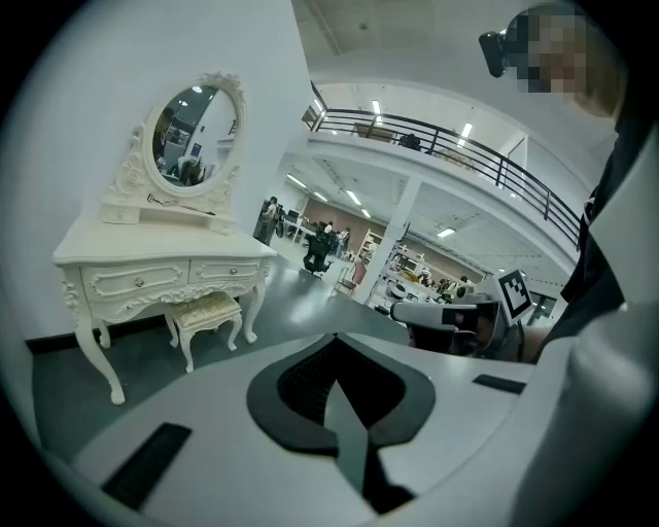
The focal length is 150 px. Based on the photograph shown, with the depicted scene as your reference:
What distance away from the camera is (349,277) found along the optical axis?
12.506ft

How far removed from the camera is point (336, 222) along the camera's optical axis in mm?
4783

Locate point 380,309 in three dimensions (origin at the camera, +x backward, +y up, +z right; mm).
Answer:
(-2785, -922, 934)

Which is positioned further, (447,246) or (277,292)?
(447,246)

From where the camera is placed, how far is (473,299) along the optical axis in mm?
157

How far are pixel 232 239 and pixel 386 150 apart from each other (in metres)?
2.887

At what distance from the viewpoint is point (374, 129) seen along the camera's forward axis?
258.9cm

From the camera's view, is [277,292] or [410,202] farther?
[410,202]

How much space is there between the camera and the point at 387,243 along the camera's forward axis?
2.479 metres

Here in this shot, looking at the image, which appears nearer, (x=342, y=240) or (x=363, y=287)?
(x=363, y=287)

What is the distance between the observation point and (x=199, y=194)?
0.656 m

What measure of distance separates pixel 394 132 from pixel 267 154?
293.5 centimetres

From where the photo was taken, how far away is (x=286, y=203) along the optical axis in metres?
4.482

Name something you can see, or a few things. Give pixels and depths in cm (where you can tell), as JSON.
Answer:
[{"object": "table", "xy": [154, 252]}, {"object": "stool", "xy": [207, 312], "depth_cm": 62.8}]

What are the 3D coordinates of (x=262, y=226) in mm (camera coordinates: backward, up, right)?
(-3846, 897, -1825)

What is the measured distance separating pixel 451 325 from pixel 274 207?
4374 mm

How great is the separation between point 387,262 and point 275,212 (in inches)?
121.98

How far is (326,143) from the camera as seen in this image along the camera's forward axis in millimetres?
2859
